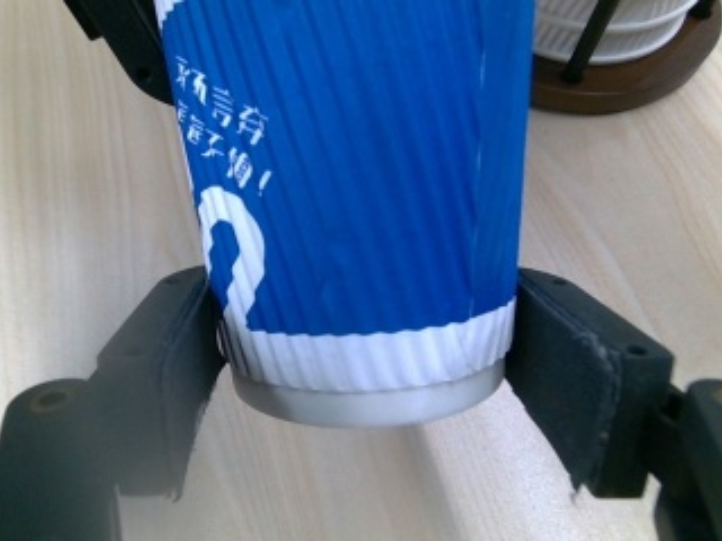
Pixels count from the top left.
Roughly how far is the spot at (3, 244) from the spot at (488, 355) in the actual scene? 8.0 inches
Tell me the distance between the spot at (441, 339) and the spot at (481, 91). 1.3 inches
From the spot at (104, 422), how far is the spot at (95, 113)? 8.0 inches
How far away from the viewer does the spot at (3, 244) sit? 7.4 inches
What's the depth to the spot at (95, 113)? 8.5 inches
